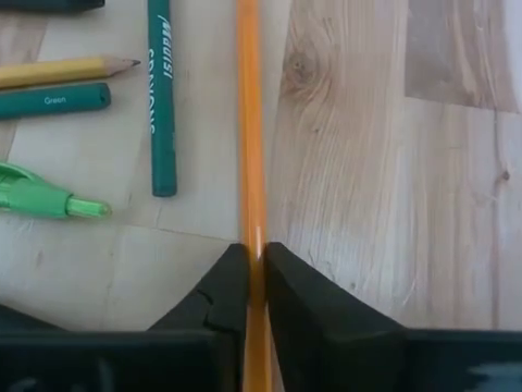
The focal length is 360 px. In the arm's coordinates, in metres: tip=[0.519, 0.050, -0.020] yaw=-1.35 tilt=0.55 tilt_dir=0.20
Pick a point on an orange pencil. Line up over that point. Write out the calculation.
Orange pencil: at (258, 343)
Where the gripper would land: (253, 258)
Gap right in the picture ≈ 0.000 m
Gap up in the picture ≈ -0.026 m
Picture right, in the arm's axes = (cos(yaw), sin(yaw)) = (cos(-1.35), sin(-1.35)) = (0.219, -0.976)
Picture up, in the arm's axes = (-sin(yaw), cos(yaw)) = (0.976, 0.219)
Move = gap right × picture right + gap up × picture up = 0.000 × (0.219, -0.976) + (-0.026) × (0.976, 0.219) = (-0.025, -0.006) m
New position = tip + move = (0.519, 0.050) + (-0.025, -0.006) = (0.494, 0.044) m
Length of the move = √((-0.025)² + (-0.006)²) = 0.026 m
Lined up to begin with (within 0.02 m)? 0.026 ≥ 0.02, so no
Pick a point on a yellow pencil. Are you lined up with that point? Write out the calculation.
Yellow pencil: at (24, 75)
Where the gripper would land: (253, 258)
Gap right in the picture ≈ -0.077 m
Gap up in the picture ≈ 0.060 m
Picture right, in the arm's axes = (cos(yaw), sin(yaw)) = (cos(-1.35), sin(-1.35)) = (0.219, -0.976)
Picture up, in the arm's axes = (-sin(yaw), cos(yaw)) = (0.976, 0.219)
Move = gap right × picture right + gap up × picture up = -0.077 × (0.219, -0.976) + 0.060 × (0.976, 0.219) = (0.042, 0.088) m
New position = tip + move = (0.519, 0.050) + (0.042, 0.088) = (0.561, 0.138) m
Length of the move = √(0.042² + 0.088²) = 0.098 m
Lined up (within 0.02 m)? 0.098 ≥ 0.02, so no
